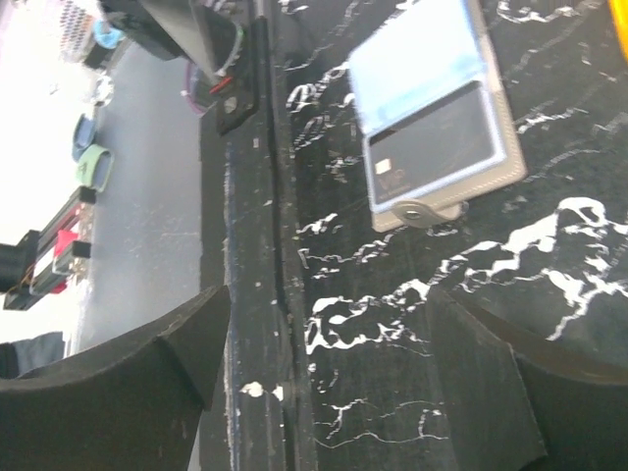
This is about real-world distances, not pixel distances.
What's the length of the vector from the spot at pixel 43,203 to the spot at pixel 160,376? 118.5 cm.
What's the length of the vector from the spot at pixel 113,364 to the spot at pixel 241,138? 40.8 cm.
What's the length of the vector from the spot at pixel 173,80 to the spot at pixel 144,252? 26.1 cm.
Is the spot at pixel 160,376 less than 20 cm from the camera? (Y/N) Y.
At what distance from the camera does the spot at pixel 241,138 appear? 46.6 cm.
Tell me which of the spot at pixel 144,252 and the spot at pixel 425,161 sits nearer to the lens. The spot at pixel 425,161.
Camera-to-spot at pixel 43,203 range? 108.4 cm.
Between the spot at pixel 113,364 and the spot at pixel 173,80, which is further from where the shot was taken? The spot at pixel 173,80.
